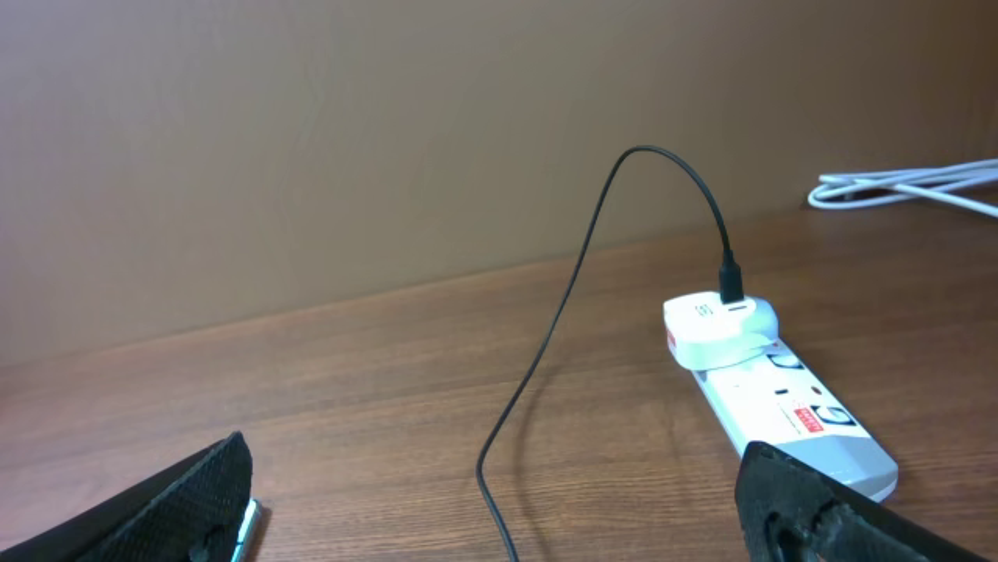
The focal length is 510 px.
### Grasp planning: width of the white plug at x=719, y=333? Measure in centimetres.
approximately 7.0 centimetres

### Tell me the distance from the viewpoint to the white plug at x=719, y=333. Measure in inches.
approximately 13.0 inches

